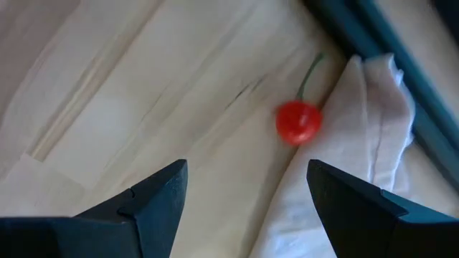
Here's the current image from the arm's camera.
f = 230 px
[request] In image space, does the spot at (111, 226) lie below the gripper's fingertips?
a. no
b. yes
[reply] b
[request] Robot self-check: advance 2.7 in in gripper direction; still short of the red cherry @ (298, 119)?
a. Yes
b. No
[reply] b
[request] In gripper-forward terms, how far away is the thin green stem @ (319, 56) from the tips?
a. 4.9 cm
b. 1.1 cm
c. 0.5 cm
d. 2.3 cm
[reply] a
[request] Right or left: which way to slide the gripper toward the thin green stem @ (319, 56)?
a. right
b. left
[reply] a
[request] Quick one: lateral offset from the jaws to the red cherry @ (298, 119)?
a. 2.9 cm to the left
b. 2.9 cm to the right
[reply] b
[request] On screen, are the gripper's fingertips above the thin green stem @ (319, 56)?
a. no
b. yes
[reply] a
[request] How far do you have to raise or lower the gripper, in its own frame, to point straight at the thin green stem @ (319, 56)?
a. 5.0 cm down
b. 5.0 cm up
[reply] b
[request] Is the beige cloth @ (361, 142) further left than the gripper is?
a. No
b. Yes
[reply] a
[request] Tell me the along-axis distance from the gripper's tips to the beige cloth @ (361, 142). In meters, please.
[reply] 0.020 m
